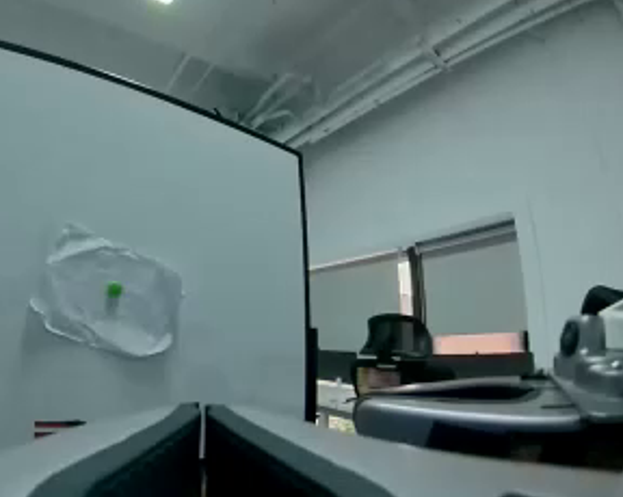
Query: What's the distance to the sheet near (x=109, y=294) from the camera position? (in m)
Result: 0.542
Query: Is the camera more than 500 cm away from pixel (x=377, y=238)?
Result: nope
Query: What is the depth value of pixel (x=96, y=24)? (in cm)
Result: 191.3
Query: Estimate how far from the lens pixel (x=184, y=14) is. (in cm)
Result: 211.2
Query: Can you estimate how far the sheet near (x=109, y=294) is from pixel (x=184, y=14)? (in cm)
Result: 256.9
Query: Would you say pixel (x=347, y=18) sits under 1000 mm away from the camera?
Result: nope
